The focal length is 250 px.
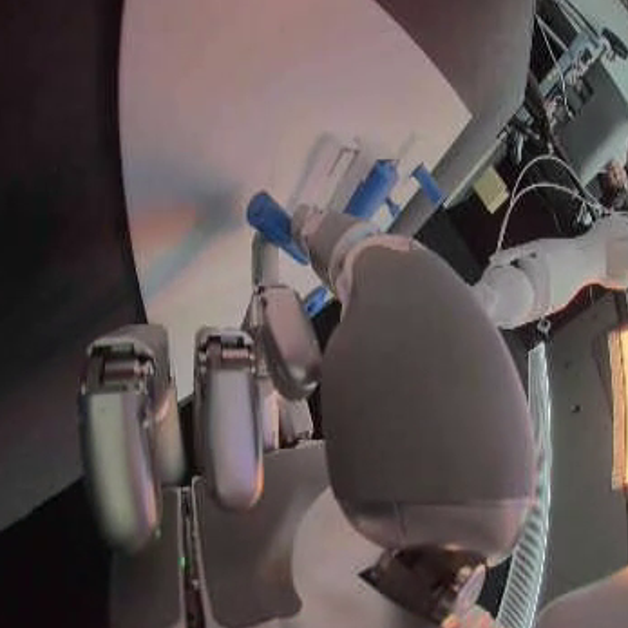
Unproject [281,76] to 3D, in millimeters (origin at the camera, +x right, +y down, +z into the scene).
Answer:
(-14, -80, 83)

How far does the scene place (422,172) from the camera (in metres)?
0.238

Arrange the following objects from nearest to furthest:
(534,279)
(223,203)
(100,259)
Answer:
(100,259) → (223,203) → (534,279)

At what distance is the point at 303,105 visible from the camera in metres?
0.102

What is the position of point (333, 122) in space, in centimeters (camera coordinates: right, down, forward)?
(1.1, -8.9, 12.4)

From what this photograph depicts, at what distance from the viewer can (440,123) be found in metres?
0.209

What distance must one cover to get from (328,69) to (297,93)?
1.8 centimetres

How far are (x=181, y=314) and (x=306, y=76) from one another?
5.82 inches

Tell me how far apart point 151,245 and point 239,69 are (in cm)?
7.7

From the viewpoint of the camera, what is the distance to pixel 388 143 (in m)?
0.176

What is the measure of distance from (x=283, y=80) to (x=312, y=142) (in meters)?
0.044

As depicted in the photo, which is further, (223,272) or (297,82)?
(223,272)

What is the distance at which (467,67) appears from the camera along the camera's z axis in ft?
0.498

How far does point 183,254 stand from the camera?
125mm

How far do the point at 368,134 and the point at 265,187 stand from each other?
3.24 inches

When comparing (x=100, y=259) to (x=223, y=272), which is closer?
(x=100, y=259)

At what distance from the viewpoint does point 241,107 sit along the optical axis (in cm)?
8.4

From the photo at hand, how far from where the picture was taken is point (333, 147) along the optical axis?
13.3cm

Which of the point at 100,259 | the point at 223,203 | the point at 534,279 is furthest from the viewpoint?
the point at 534,279

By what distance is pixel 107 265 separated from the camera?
0.300 ft

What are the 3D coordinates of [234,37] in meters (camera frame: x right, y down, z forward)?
(-0.027, -0.075, 0.059)

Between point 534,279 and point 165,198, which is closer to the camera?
point 165,198
